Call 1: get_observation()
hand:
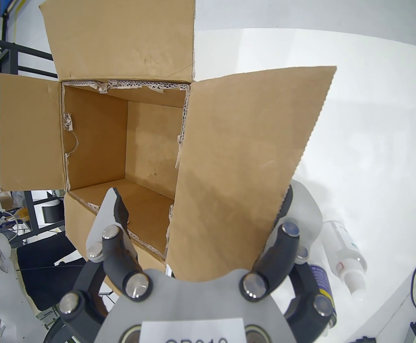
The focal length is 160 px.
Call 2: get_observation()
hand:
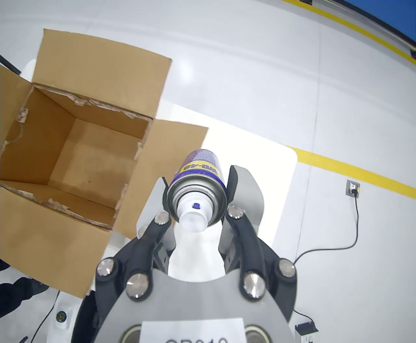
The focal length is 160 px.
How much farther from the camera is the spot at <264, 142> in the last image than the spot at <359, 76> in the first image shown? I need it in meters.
0.299
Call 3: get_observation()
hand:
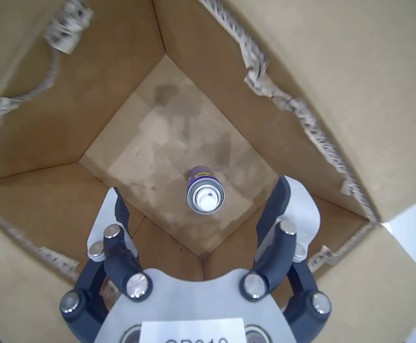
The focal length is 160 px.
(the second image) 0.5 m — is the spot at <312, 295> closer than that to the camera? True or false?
False
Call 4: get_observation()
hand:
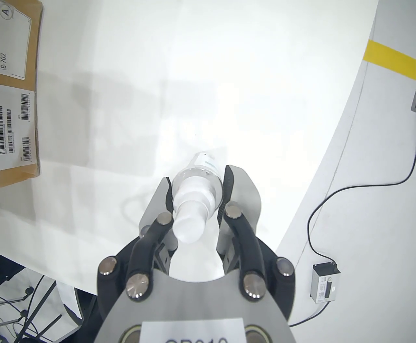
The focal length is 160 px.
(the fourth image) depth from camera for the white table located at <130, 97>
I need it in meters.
0.192
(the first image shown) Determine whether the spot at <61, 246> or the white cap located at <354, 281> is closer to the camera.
white cap located at <354, 281>
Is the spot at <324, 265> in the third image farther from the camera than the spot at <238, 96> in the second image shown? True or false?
False
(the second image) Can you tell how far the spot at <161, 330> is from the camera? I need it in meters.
0.048
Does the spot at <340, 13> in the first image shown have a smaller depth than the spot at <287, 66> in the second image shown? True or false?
True
